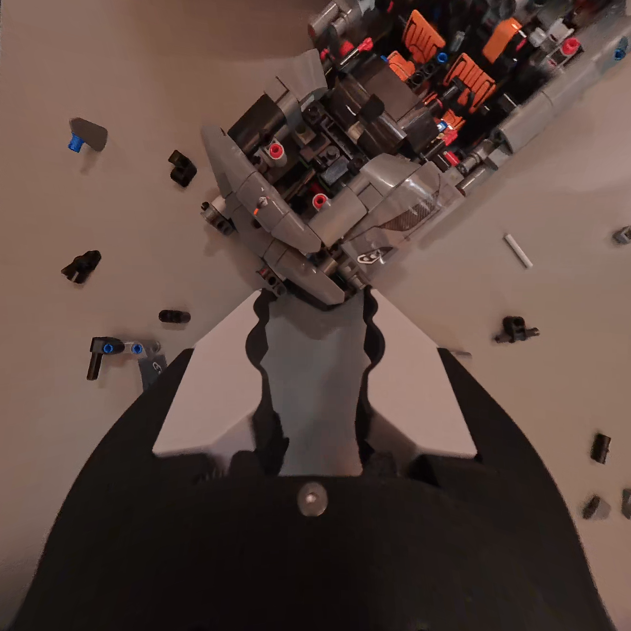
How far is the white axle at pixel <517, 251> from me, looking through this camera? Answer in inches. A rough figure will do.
6 inches, roughly.
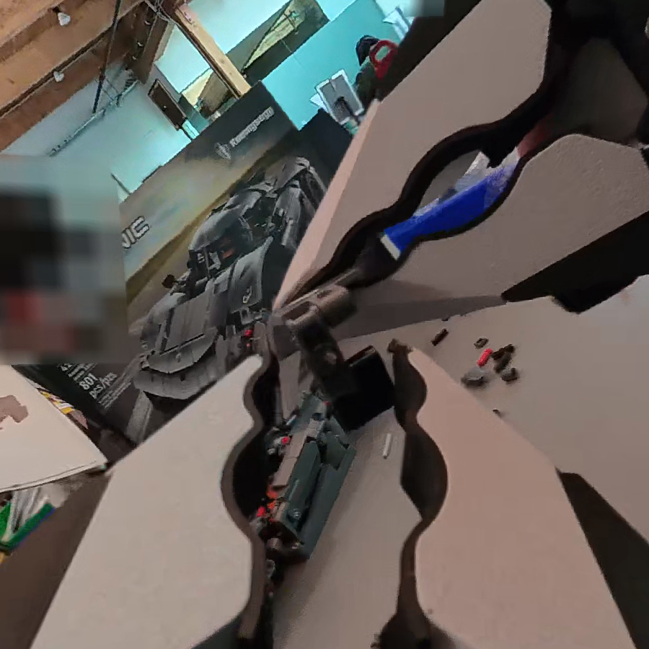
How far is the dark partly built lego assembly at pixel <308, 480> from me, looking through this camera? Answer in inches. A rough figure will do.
16 inches, roughly.
